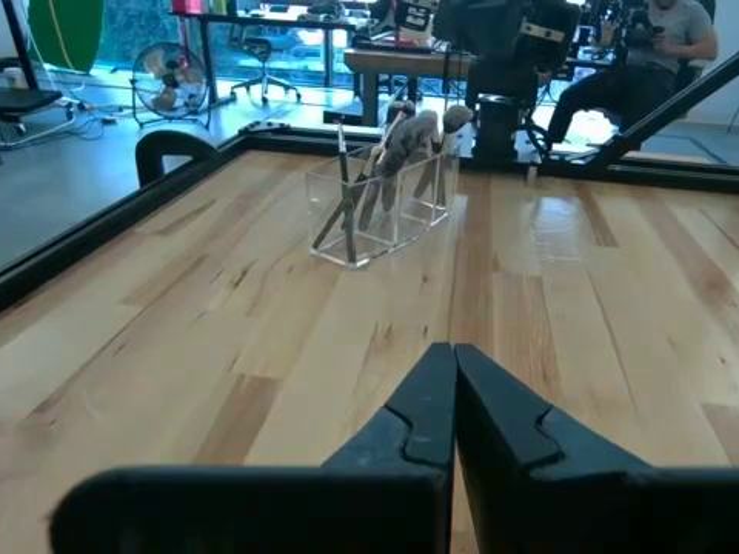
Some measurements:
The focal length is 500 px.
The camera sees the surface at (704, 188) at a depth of 0.650 metres.
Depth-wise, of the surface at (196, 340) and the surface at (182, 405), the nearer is the surface at (182, 405).
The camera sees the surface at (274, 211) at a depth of 0.562 metres.
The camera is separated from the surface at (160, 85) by 4.173 metres.
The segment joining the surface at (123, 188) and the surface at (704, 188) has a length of 2.972 metres.
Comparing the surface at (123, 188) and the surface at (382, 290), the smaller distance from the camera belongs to the surface at (382, 290).
